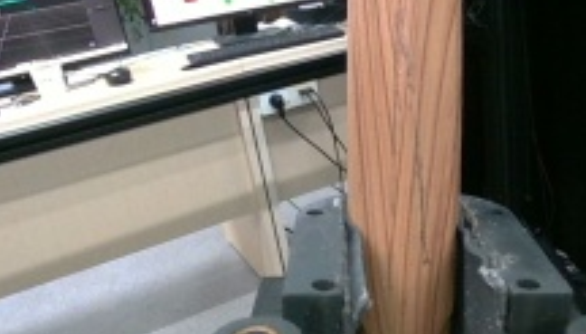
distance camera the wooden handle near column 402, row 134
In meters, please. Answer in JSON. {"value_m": 0.1}
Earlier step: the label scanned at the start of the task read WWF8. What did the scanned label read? The scanned label read WWF8.
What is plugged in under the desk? A black plug with a cable is plugged into a white socket strip there.
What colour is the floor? Light grey.
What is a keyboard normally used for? It is used for typing and entering commands into a computer.
